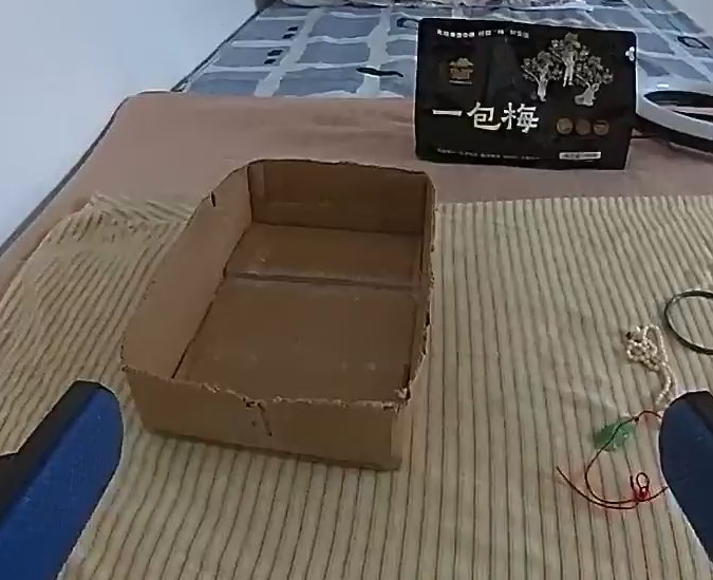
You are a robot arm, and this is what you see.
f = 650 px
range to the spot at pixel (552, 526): 33.2cm
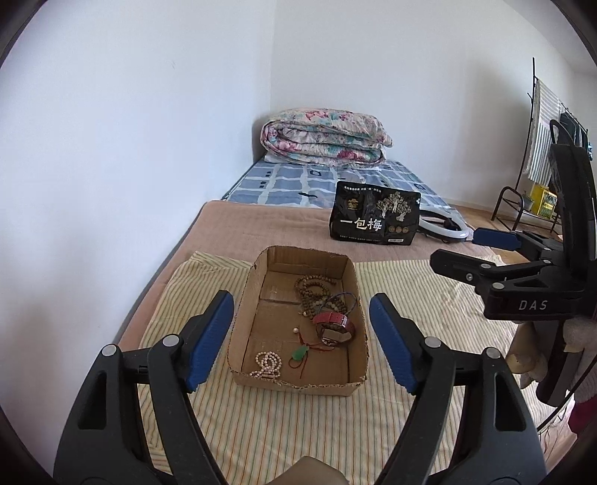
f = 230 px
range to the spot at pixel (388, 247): 57.5cm
